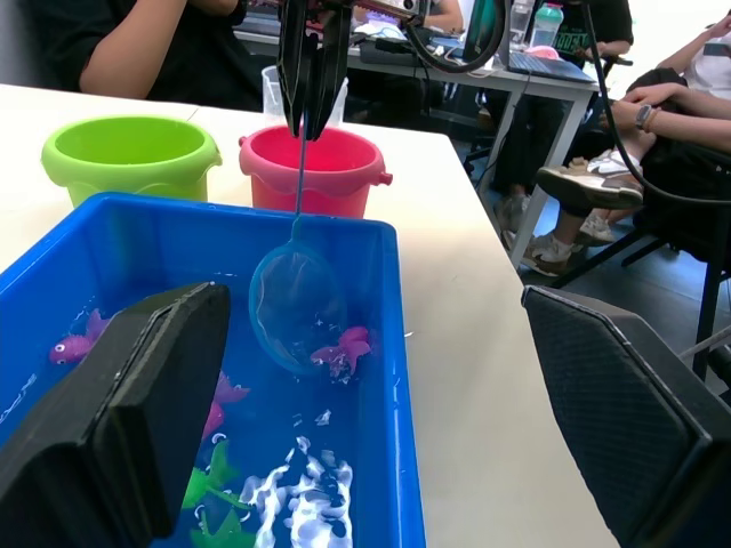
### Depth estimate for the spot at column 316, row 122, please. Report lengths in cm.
Approximately 27.7 cm

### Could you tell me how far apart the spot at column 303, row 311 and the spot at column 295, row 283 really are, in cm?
Approximately 1.8 cm

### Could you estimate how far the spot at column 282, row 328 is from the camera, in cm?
Approximately 26.5 cm

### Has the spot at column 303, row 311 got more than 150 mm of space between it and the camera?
Yes

